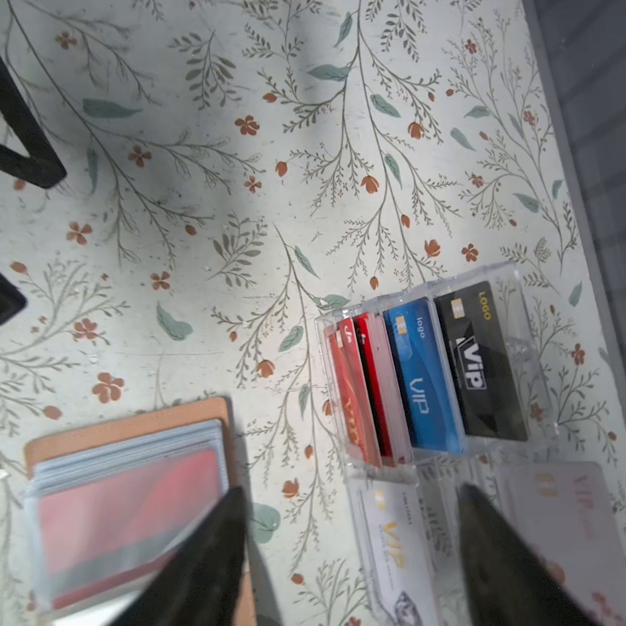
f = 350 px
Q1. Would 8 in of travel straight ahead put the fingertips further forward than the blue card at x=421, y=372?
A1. Yes

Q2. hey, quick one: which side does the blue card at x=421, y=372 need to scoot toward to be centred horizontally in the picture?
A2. Left

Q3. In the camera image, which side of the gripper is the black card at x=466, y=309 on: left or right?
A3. Right

